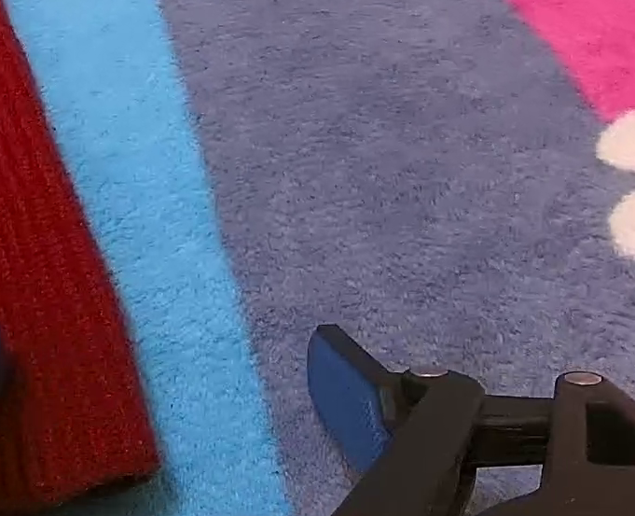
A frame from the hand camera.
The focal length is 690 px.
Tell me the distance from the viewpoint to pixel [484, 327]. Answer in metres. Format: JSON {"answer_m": 0.170}
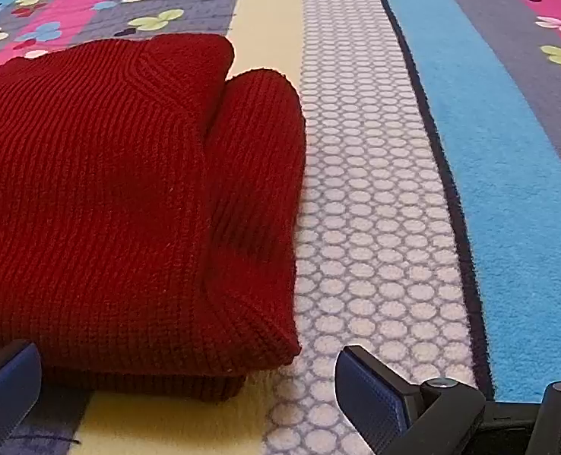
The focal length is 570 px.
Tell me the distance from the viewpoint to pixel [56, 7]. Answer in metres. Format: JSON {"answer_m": 0.805}
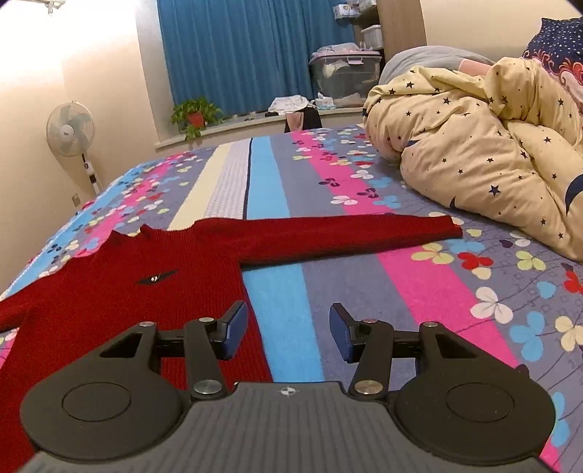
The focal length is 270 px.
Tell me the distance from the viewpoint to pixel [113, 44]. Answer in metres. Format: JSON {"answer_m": 1.363}
